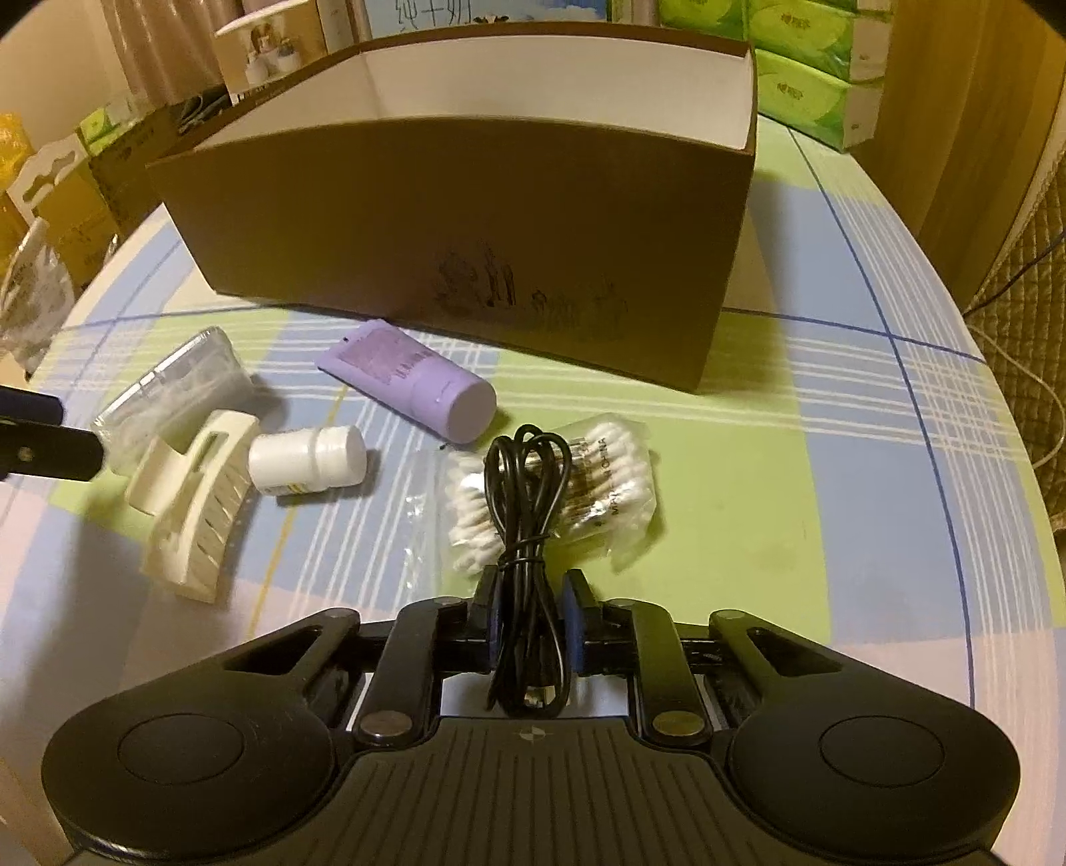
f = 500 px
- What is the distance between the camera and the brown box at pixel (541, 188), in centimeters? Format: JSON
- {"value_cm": 15.7}
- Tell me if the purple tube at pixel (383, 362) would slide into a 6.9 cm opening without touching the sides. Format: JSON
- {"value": true}
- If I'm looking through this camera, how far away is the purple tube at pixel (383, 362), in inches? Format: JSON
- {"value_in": 8.5}
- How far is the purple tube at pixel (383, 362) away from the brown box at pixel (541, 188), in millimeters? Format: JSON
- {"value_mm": 105}
